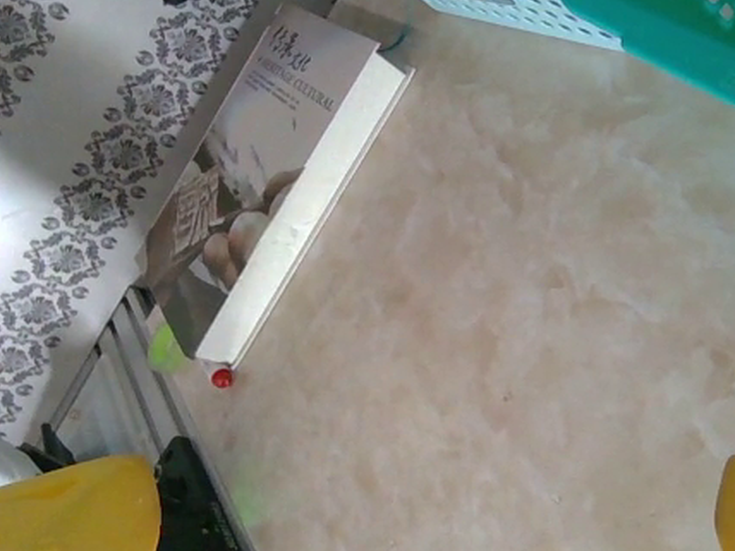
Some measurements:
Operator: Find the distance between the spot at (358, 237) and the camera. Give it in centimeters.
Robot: 48.2 centimeters
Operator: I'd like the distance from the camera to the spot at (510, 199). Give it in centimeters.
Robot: 39.2 centimeters
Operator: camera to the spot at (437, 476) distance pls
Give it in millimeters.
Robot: 375 millimeters
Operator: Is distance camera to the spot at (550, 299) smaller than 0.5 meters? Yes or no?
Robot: yes
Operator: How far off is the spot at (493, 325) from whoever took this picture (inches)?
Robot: 14.8 inches
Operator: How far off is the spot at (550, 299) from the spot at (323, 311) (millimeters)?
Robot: 184 millimeters
